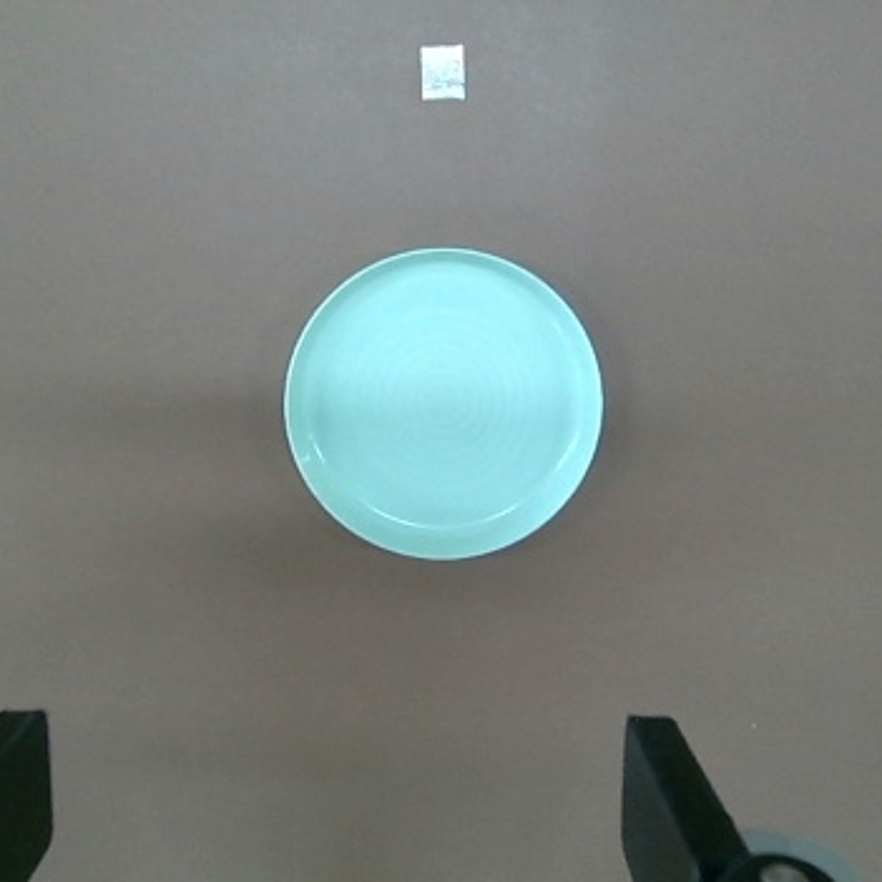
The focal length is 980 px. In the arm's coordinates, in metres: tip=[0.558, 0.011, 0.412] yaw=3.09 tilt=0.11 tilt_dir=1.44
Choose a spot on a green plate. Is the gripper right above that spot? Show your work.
Green plate: at (441, 395)
Where the gripper would land: (391, 339)
Error right in the image ≈ 0.029 m
Error up in the image ≈ -0.035 m
Image right, in the arm's axes = (cos(yaw), sin(yaw)) = (cos(3.09), sin(3.09)) = (-0.999, 0.052)
Image up, in the arm's axes = (-sin(yaw), cos(yaw)) = (-0.052, -0.999)
Move = error right * image right + error up * image up = 0.029 * (-0.999, 0.052) + (-0.035) * (-0.052, -0.999) = (-0.027, 0.036) m
Goal = tip + move = (0.558, 0.011) + (-0.027, 0.036) = (0.531, 0.047) m
Length of the move = sqrt((-0.027)^2 + 0.036^2) = 0.045 m
Lined up (within 0.02 m)? 0.045 >= 0.02, so no
